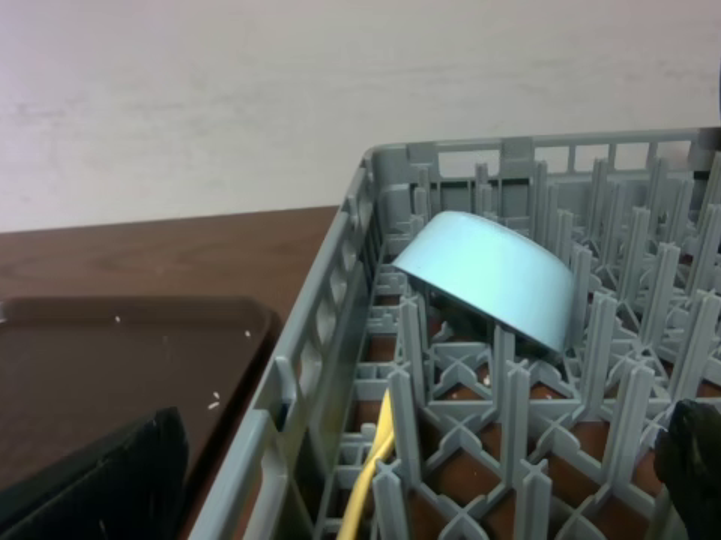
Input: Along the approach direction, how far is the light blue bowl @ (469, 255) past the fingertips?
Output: Roughly 17.0 cm ahead of the tips.
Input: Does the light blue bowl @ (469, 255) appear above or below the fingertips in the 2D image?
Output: In the 2D image, the light blue bowl @ (469, 255) is above the fingertips.
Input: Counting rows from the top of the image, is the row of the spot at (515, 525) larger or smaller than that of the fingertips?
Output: The row number is larger for the spot at (515, 525).
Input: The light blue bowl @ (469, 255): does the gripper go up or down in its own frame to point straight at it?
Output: Go down.
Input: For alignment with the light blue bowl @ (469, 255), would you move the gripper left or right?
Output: Looks like right.
